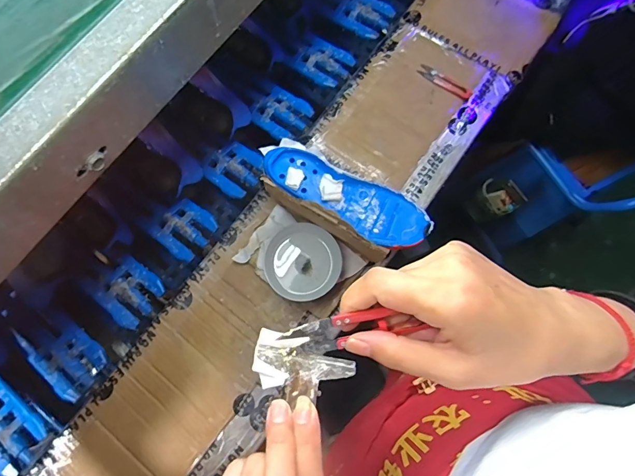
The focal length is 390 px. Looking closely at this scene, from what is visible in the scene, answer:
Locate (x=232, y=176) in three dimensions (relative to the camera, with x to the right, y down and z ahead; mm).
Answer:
(-155, -112, 688)

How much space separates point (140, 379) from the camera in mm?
573

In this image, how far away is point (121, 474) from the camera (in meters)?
0.546

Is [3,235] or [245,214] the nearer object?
[3,235]

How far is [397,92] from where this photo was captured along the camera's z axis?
693 millimetres

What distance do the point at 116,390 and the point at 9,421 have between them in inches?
8.17

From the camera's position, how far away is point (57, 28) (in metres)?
0.278

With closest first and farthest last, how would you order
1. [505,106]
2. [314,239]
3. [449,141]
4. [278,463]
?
[278,463]
[314,239]
[449,141]
[505,106]

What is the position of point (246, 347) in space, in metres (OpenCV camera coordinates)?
(-0.110, 0.163, 0.587)

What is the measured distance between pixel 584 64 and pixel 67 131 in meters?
0.910

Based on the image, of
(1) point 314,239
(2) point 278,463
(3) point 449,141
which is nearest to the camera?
(2) point 278,463

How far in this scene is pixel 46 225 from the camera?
30.7cm

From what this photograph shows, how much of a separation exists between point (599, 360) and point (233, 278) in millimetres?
473

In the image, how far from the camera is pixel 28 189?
0.268 meters

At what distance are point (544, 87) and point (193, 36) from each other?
0.782m

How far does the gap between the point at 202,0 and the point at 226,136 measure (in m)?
0.368

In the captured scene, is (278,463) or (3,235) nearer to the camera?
(278,463)

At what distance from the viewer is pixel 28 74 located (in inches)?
10.44

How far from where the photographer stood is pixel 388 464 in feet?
1.292

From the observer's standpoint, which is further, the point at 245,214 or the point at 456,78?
the point at 456,78

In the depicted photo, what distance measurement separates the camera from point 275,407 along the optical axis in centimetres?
22.9

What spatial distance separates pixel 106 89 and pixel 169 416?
1.572 feet

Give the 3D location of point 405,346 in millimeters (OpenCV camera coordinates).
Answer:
(48, 60, 227)
